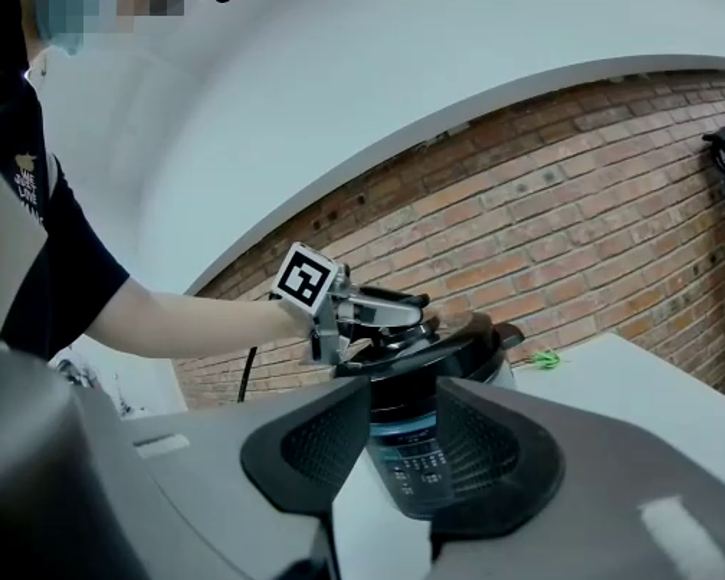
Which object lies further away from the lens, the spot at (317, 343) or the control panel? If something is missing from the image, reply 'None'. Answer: The spot at (317, 343).
